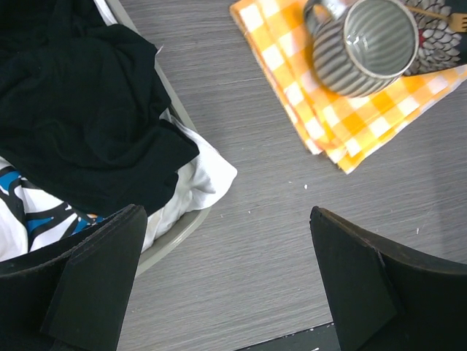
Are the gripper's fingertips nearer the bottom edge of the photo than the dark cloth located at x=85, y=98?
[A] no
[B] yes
[B]
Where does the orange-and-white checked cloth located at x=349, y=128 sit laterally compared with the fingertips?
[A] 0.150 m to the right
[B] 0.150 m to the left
[A]
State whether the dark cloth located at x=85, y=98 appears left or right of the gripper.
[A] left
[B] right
[A]
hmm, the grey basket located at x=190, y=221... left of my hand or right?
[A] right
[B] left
[B]
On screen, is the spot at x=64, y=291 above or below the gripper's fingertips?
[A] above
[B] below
[B]
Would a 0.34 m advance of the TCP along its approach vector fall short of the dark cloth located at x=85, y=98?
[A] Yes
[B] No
[B]
